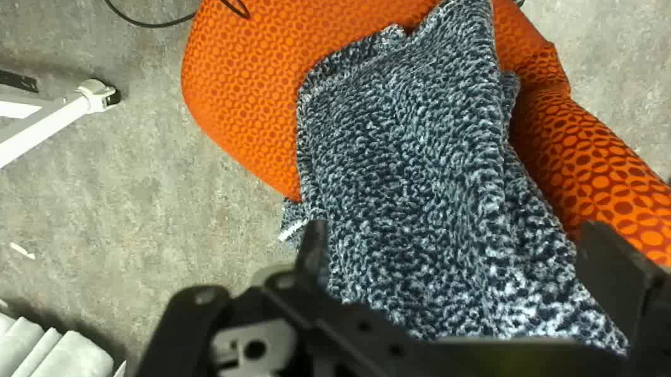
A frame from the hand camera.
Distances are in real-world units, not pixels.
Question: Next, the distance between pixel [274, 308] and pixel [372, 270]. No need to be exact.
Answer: ~330 millimeters

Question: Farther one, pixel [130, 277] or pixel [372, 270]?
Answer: pixel [130, 277]

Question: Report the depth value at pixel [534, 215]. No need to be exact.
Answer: ~368 millimeters

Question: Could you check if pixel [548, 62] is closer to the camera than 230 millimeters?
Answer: nope

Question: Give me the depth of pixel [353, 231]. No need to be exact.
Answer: ~470 millimeters

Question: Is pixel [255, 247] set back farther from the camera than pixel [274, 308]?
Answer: yep

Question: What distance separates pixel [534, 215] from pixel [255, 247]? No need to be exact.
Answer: ~1408 millimeters

